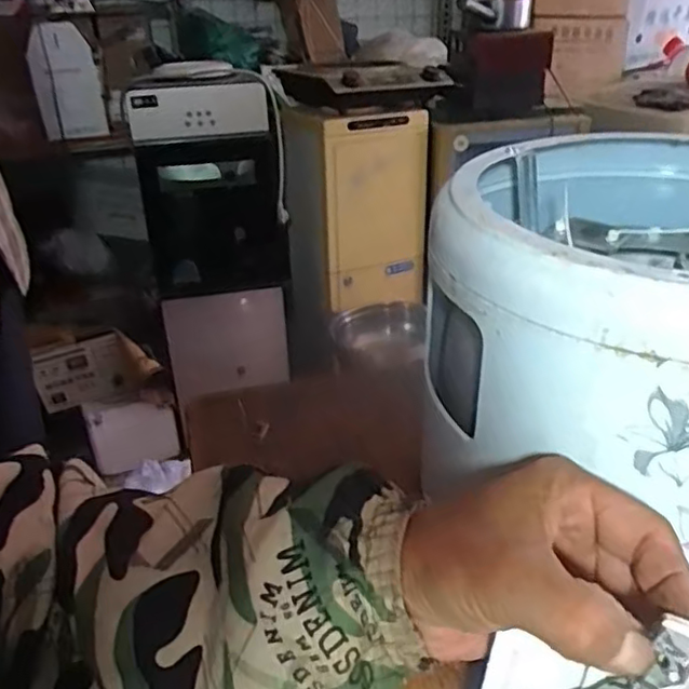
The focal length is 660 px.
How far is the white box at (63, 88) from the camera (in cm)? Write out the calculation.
Endpoints: (52, 21), (80, 139)
Physical size ≈ 30.2 cm
Size in pixels = sqrt((80 - 52)^2 + (139 - 21)^2) = 121 px
Depth = focal length * physical size / size in pixels = 660 * 30.2 / 121 = 164.7 cm
